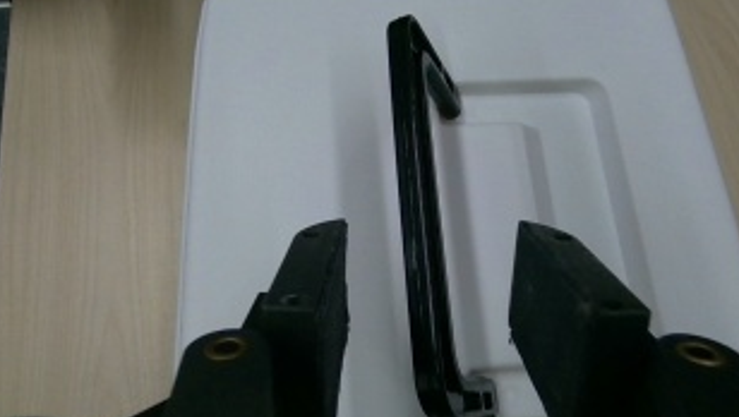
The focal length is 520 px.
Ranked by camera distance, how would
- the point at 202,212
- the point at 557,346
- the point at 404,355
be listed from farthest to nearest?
1. the point at 202,212
2. the point at 404,355
3. the point at 557,346

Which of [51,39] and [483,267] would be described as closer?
[483,267]

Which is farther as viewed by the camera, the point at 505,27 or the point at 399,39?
the point at 505,27

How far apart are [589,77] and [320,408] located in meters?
0.156

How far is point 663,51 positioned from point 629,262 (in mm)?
80

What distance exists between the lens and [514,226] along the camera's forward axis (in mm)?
165

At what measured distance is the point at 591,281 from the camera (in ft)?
0.243

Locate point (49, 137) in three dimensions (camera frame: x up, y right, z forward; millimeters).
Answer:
(45, -206, 338)

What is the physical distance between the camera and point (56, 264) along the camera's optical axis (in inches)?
12.12

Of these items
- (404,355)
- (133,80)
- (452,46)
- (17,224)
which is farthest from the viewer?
(133,80)

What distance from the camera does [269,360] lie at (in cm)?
6.4

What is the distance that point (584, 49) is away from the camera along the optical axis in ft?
0.610

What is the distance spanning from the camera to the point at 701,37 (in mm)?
372

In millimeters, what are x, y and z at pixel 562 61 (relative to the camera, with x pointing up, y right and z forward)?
(52, 68, 184)

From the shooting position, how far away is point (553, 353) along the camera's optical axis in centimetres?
8.0

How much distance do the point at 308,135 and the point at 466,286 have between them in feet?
0.232

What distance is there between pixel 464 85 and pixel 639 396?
132 millimetres

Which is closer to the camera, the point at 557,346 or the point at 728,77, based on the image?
the point at 557,346

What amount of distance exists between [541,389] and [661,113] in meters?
0.132

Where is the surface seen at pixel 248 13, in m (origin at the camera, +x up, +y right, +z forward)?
(0.071, -0.044, 0.192)

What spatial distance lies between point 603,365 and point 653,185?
118mm

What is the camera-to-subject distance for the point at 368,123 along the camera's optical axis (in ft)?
0.575

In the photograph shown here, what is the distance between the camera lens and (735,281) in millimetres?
155
